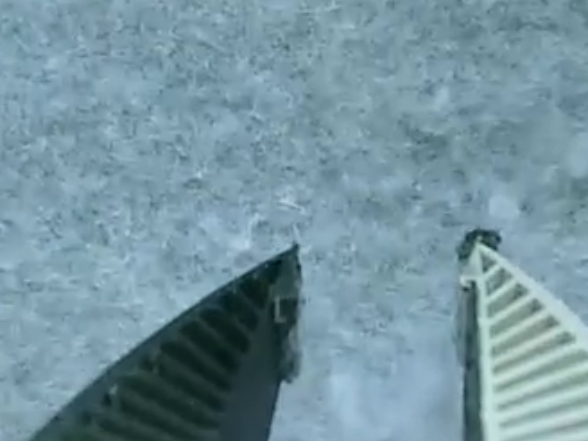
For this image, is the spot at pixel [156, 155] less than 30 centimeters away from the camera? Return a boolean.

true

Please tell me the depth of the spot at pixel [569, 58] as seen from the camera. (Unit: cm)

About 18.1 centimeters from the camera.

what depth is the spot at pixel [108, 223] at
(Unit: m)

Approximately 0.214 meters.

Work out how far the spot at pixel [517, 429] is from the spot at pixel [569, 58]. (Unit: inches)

roughly 4.5 inches

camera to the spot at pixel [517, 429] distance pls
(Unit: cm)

The camera is 9.1 centimeters from the spot at pixel [517, 429].

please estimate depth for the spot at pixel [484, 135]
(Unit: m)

0.189 meters.

